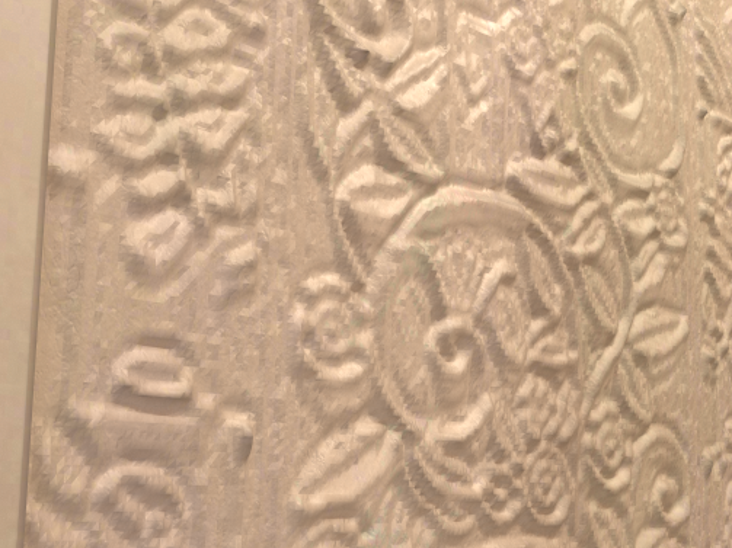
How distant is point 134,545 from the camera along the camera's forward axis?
0.81 metres

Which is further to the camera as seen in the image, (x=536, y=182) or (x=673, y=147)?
(x=673, y=147)

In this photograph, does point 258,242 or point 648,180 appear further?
point 648,180

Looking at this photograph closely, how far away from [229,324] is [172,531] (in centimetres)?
14

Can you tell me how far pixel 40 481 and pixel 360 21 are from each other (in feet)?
1.46

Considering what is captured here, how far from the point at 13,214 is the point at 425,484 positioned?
42cm

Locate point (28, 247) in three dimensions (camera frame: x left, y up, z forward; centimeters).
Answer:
(19, 1, 74)

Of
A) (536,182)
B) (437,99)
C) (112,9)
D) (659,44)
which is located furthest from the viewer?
(659,44)

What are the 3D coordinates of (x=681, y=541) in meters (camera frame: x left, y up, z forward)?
(-0.34, -0.29, 1.34)

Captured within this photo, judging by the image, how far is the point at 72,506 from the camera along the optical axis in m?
0.77

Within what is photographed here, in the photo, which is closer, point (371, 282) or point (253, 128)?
point (253, 128)

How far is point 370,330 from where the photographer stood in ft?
3.25

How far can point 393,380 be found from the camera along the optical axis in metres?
1.01

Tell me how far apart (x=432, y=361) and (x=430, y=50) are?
26cm

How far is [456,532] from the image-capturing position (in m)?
1.04

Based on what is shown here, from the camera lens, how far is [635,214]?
1.32m

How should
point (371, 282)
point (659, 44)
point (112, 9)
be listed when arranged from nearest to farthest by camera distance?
1. point (112, 9)
2. point (371, 282)
3. point (659, 44)

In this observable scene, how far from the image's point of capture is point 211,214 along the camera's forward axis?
88cm

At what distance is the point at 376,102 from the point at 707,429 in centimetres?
62

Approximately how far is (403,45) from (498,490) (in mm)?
384

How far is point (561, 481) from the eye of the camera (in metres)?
1.18

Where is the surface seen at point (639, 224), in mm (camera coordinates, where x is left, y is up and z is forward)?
(-285, 52, 1327)

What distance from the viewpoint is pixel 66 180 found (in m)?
0.79
